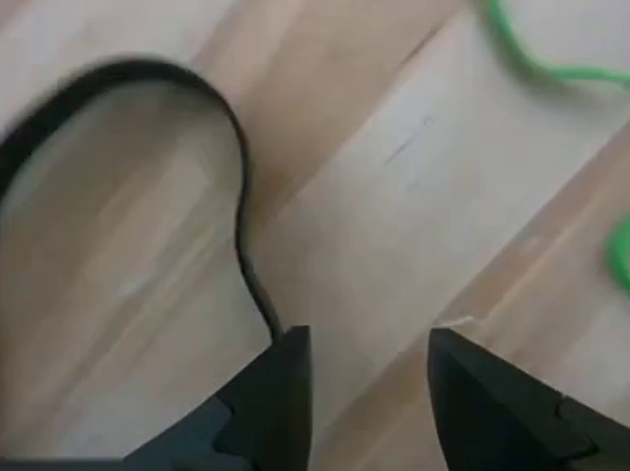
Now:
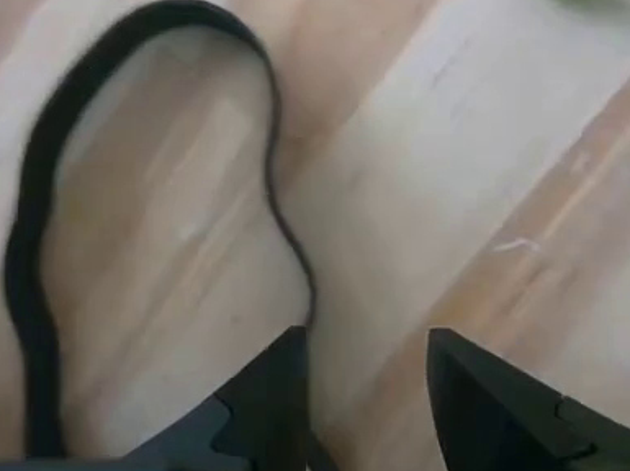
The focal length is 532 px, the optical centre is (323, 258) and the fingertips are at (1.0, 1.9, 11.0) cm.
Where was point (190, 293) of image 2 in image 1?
[130, 346]
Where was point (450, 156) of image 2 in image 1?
[407, 229]
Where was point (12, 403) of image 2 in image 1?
out of view
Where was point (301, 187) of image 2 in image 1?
[259, 246]
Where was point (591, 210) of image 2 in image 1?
[538, 293]
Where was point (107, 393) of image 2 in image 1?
[32, 447]
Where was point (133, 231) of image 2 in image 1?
[73, 284]
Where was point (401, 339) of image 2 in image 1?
[352, 400]
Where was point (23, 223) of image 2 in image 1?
out of view
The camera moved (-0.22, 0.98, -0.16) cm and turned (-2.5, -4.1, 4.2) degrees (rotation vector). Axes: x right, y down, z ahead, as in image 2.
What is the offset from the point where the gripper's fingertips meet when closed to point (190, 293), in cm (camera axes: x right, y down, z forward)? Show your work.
In image 1: (130, 346)
Lens distortion: small
Without the rotation = (130, 346) rotated by (2.5, 4.1, -4.2) degrees = (179, 333)
Parallax in y = 333 - 293 = 40 px
Pixels from centre = 333 - 258 = 75 px
Depth = (focal length × move down - pixels from centre × move ahead) / parallax = (532 × 0.98 - 75 × (-0.16)) / 40 = (521.36 - (-12)) / 40 = 533.36 / 40 = 13.3 cm
Right of the camera = (x - centre x) × depth / focal length = (190 - 323) × 13.3 / 532 = -3.3 cm
Down from the camera = (y - centre y) × depth / focal length = (293 - 258) × 13.3 / 532 = 0.9 cm
From the fingertips = (right, down, depth) - fingertips = (-3.3, 0.9, 13.3) - (1.0, 1.9, 11.0) = (-4.3, -1.0, 2.3) cm
Is that point where the fingertips would close? no
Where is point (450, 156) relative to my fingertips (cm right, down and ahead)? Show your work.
In image 1: (407, 229)
Lens distortion: small
Without the rotation = (407, 229) rotated by (2.5, 4.1, -4.2) degrees = (444, 197)
Parallax in y = 197 - 156 = 41 px
Pixels from centre = 197 - 258 = -61 px
Depth = (focal length × move down - pixels from centre × move ahead) / parallax = (532 × 0.98 - (-61) × (-0.16)) / 41 = (521.36 - 9.76) / 41 = 511.6 / 41 = 12.5 cm
Right of the camera = (x - centre x) × depth / focal length = (450 - 323) × 12.5 / 532 = 3.0 cm
Down from the camera = (y - centre y) × depth / focal length = (156 - 258) × 12.5 / 532 = -2.4 cm
From the fingertips = (right, down, depth) - fingertips = (3.0, -2.4, 12.5) - (1.0, 1.9, 11.0) = (2.0, -4.3, 1.5) cm
Is that point where the fingertips would close? no
